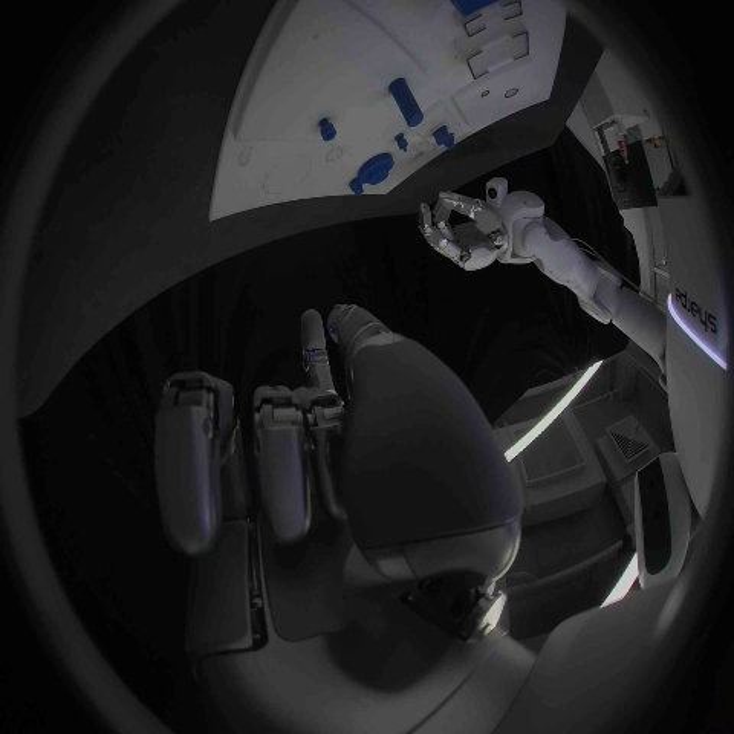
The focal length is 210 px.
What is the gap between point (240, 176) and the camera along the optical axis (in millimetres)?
150

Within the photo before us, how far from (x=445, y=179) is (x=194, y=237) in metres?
0.601

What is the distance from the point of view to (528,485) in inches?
70.71

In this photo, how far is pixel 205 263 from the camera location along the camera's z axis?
0.260 meters

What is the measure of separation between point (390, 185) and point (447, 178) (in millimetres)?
221

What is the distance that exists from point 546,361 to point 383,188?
1.495m

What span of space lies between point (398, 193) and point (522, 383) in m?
1.296

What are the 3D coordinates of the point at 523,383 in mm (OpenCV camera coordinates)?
(1100, 90, 1155)

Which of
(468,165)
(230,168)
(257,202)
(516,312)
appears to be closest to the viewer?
(230,168)

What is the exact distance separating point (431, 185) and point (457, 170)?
8.2 centimetres

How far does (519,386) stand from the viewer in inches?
45.60

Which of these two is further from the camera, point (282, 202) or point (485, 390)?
point (485, 390)

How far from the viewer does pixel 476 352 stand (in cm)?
102.1

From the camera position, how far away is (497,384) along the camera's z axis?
44.25 inches

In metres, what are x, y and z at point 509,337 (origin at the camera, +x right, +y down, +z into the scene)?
(0.852, -0.136, 1.011)

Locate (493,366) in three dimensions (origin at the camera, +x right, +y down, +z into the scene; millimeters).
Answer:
(763, -2, 1065)

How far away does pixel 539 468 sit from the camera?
67.85 inches

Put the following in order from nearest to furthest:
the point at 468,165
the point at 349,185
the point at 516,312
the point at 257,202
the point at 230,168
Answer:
the point at 230,168 → the point at 257,202 → the point at 349,185 → the point at 468,165 → the point at 516,312

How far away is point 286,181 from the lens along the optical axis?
0.204m

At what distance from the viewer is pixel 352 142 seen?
0.191 meters

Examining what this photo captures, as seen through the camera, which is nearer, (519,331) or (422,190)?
(422,190)

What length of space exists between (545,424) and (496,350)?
1.158 m

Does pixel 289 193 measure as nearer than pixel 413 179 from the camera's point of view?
Yes
